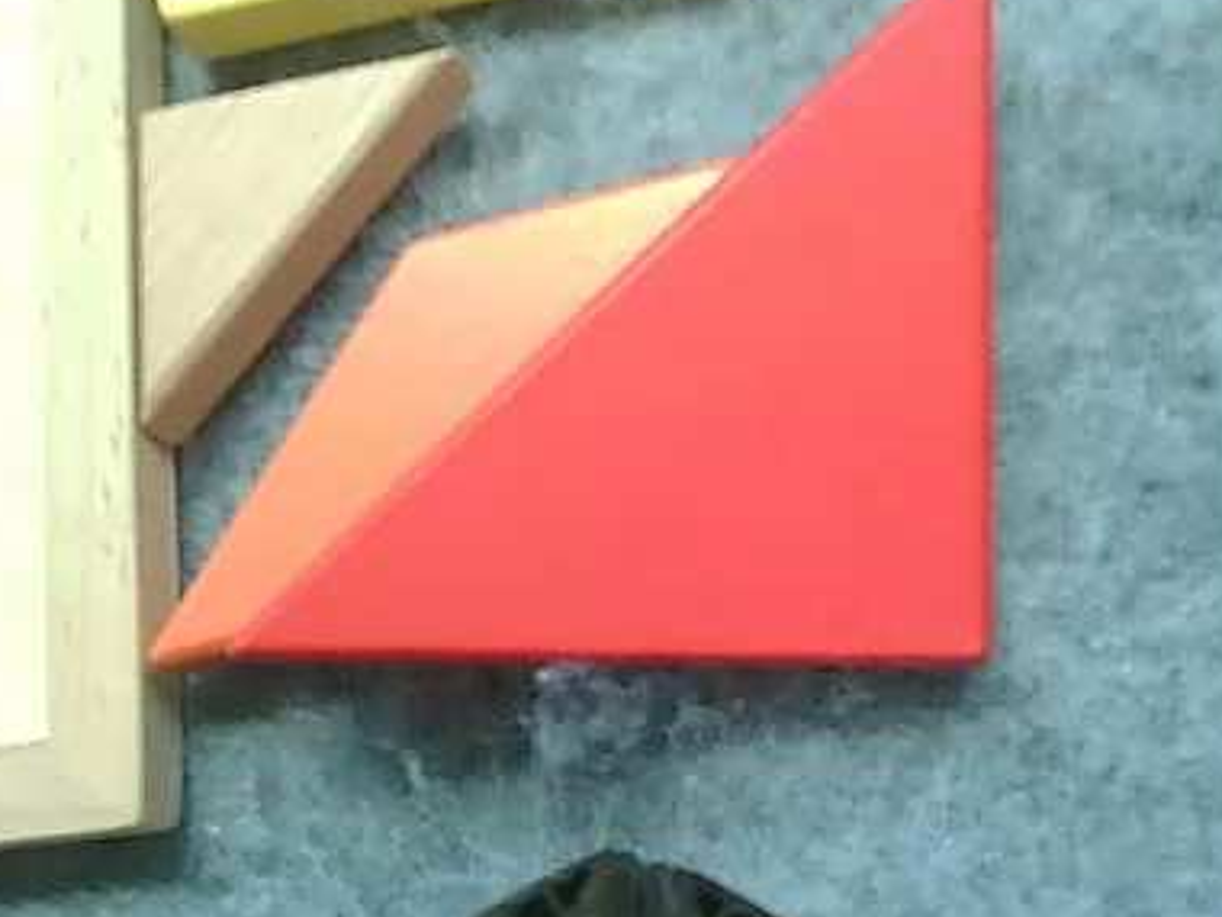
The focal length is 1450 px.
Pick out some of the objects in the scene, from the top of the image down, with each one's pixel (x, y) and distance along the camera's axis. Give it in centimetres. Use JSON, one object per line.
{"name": "wooden triangle block", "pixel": [249, 197], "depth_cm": 14.3}
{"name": "orange block", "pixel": [461, 310], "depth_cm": 13.7}

